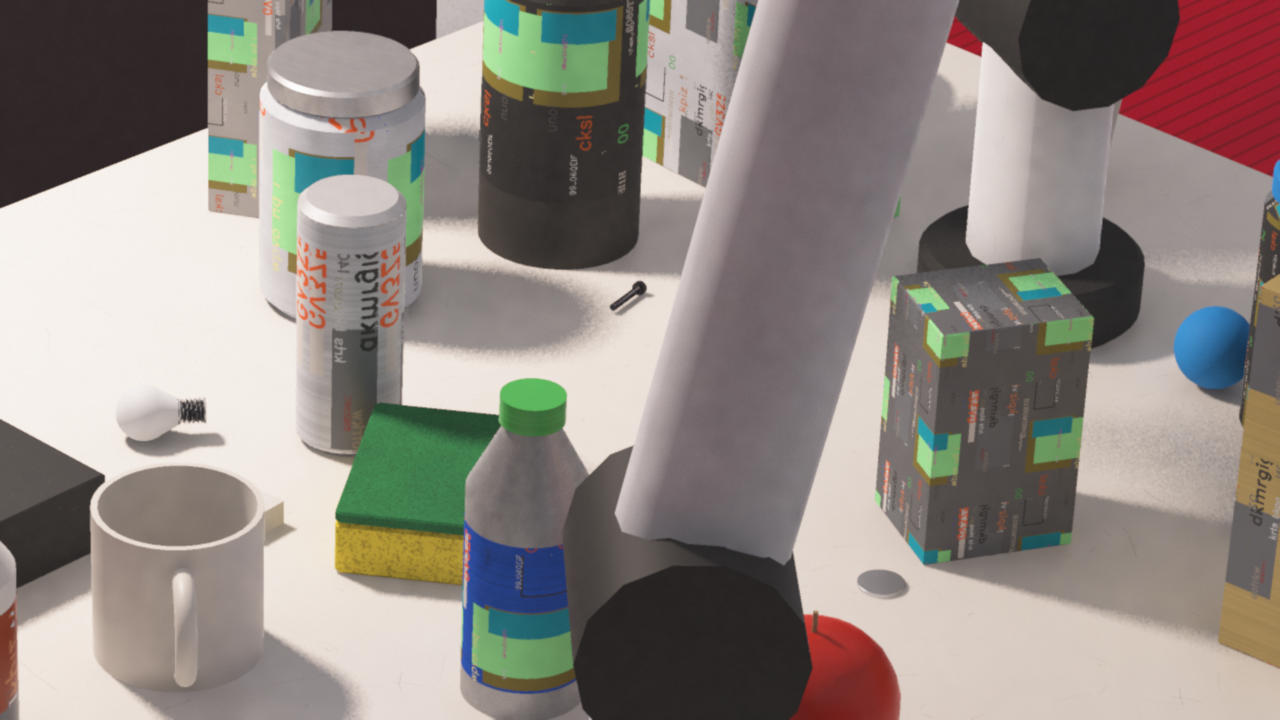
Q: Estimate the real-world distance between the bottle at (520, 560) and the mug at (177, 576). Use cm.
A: 15 cm
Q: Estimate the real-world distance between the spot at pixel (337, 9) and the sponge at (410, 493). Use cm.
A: 87 cm
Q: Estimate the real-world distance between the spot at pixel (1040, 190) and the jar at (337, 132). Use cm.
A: 37 cm
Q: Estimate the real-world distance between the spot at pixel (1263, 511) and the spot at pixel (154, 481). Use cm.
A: 51 cm
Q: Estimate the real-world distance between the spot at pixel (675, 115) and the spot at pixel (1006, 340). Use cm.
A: 44 cm
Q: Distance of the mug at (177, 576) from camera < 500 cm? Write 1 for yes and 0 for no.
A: 1
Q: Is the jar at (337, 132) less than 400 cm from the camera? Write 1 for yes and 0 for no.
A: 1
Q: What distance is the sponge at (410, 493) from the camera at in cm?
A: 221 cm
